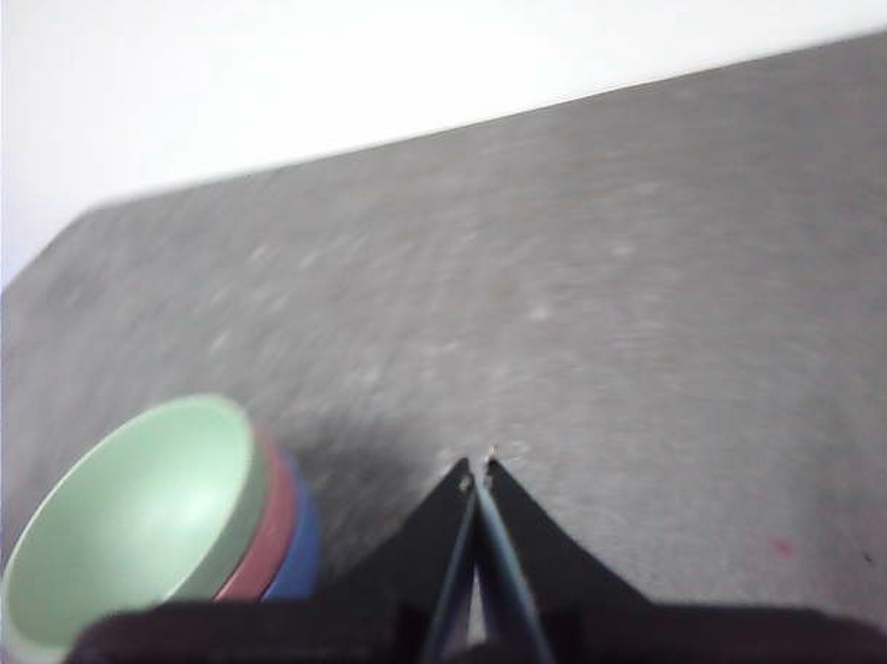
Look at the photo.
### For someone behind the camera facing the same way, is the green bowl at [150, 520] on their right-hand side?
no

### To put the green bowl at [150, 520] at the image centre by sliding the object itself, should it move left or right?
right

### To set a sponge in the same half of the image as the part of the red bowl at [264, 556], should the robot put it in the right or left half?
left

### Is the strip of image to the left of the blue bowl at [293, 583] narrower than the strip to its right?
yes

